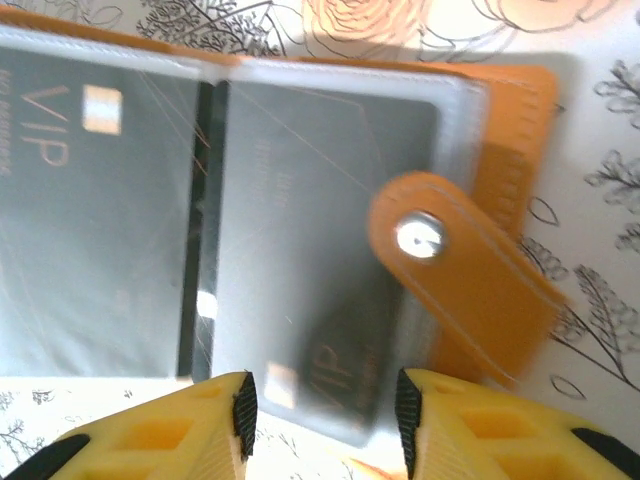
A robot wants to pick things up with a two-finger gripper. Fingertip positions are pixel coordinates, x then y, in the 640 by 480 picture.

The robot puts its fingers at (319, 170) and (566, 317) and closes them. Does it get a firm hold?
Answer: No

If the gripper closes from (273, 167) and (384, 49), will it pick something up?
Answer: No

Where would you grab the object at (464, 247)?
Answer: [[384, 335], [558, 200]]

